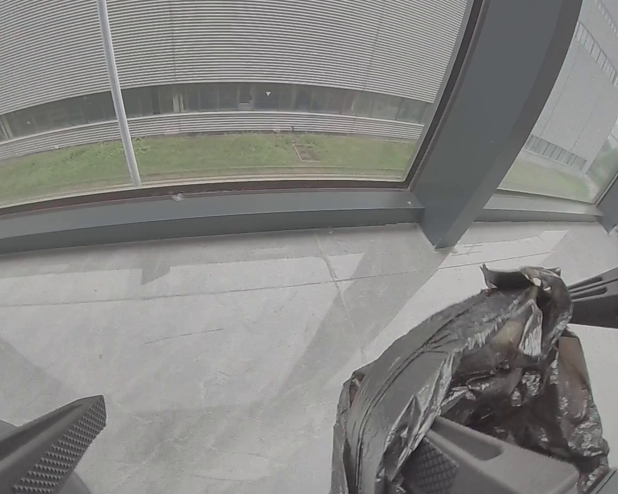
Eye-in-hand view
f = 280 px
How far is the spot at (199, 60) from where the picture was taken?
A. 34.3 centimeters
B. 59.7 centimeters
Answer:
A
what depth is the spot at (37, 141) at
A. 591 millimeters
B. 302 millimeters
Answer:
B
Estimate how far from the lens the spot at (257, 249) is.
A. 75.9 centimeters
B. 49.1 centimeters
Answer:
B
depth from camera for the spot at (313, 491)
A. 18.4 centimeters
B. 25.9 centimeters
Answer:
B
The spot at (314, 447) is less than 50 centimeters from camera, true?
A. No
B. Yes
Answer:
B
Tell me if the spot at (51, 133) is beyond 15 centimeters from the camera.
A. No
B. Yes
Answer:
B
